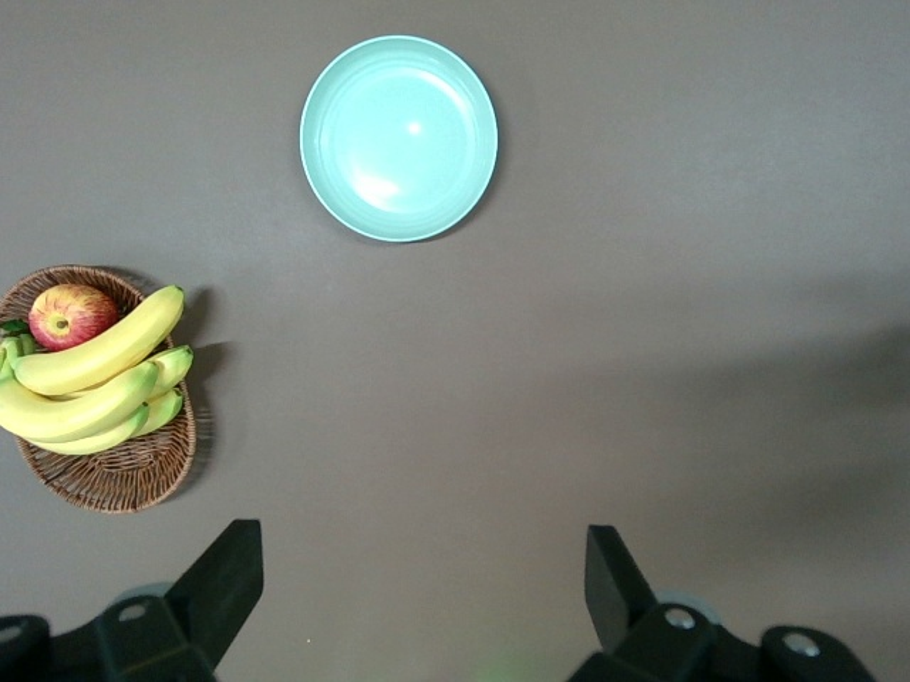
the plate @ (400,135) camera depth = 566 millimetres
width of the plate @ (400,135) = 197 millimetres
